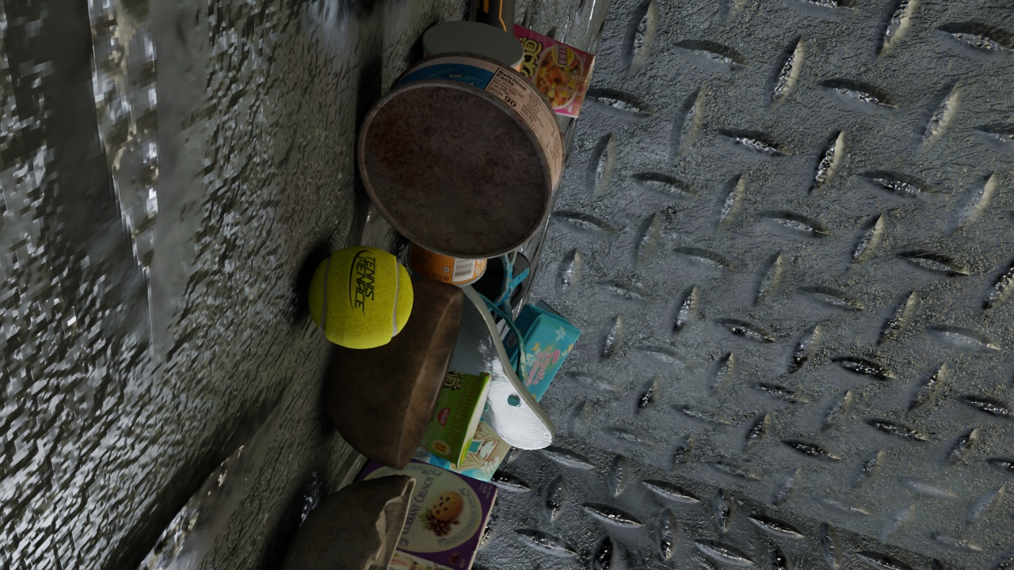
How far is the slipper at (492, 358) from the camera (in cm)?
77.6
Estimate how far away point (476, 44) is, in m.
0.57
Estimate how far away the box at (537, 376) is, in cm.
90.4
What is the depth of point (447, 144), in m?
0.45
